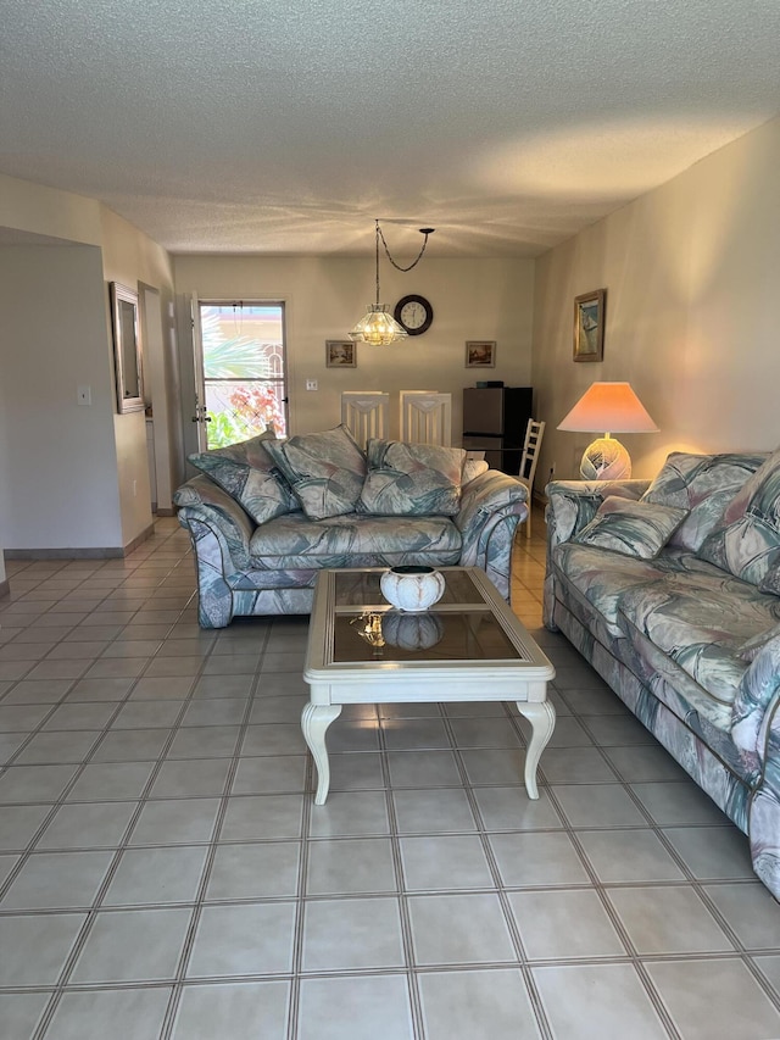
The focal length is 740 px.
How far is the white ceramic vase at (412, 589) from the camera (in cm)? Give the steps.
Edges: (380, 587), (445, 587)
Physical size ≈ 22.3 cm
Size in pixels = 445 − 380 = 65 px
Distance from the camera = focal length × physical size / size in pixels = 740 × 22.3 / 65 = 253.9 cm
